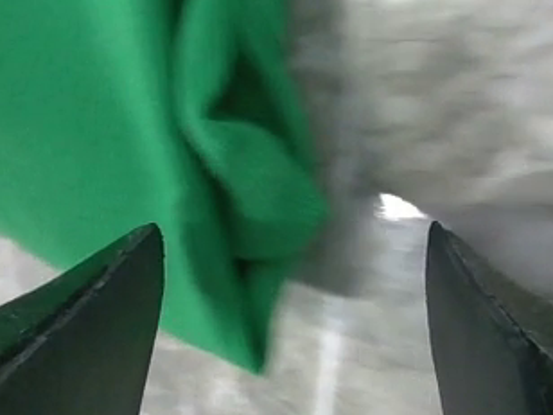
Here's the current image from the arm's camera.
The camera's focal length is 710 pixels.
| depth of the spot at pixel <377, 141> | 15.3 cm |
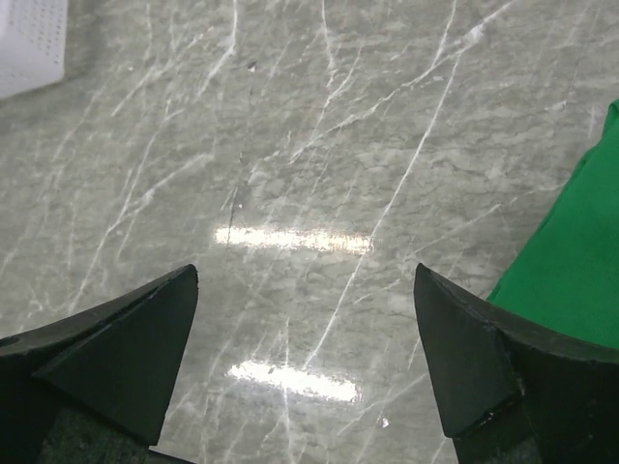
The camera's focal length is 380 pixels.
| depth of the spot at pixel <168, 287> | 12.3 cm |
